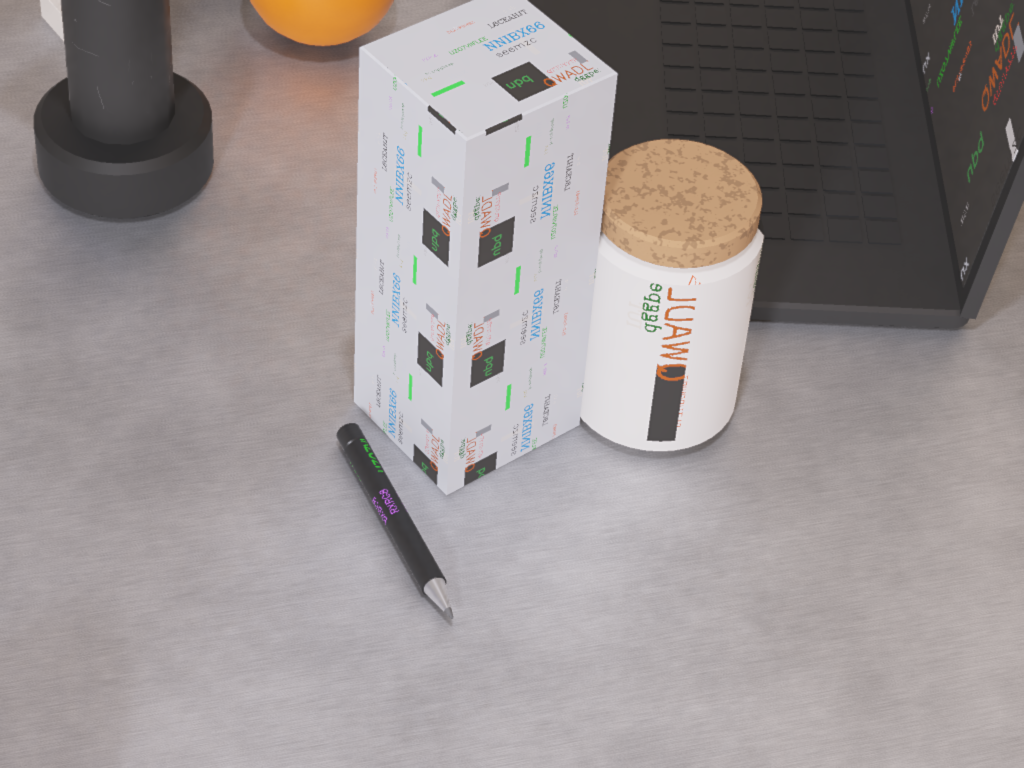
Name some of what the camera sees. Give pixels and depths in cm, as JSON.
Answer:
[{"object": "marker", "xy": [394, 515], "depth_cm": 105.8}, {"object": "box", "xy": [477, 233], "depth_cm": 98.0}]

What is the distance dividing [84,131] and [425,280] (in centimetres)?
25.4

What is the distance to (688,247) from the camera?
1019mm

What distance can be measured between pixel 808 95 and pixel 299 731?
0.476 metres

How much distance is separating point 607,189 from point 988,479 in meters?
0.225

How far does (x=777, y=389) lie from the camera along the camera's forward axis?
1141mm

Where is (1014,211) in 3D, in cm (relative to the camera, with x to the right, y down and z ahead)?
(22.9, -7.9, 112.3)

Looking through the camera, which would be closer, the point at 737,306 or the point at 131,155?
the point at 737,306

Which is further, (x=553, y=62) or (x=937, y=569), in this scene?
(x=937, y=569)

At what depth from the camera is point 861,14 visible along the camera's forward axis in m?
1.331

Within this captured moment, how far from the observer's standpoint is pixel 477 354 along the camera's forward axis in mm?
1031

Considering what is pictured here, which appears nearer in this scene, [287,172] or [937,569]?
[937,569]

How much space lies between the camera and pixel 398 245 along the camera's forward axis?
3.350 feet

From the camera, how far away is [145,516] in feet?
3.491

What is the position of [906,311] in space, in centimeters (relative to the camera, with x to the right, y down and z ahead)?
(18.7, -3.4, 116.8)

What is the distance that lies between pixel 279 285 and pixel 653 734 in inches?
12.12

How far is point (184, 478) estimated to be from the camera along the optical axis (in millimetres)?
1081

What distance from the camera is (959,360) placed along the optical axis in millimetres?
1162
